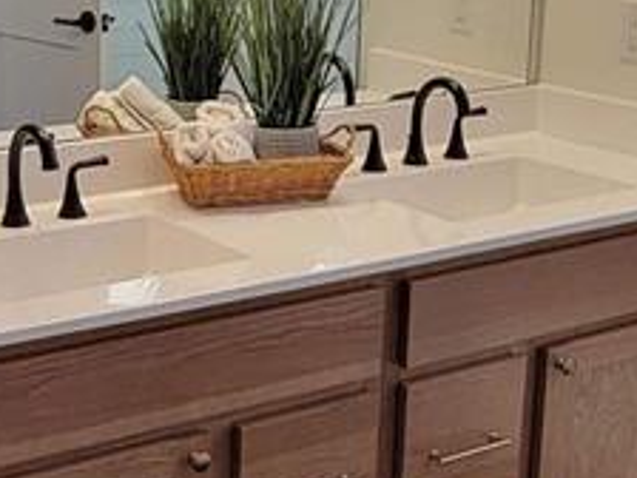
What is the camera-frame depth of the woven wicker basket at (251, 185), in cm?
231.8
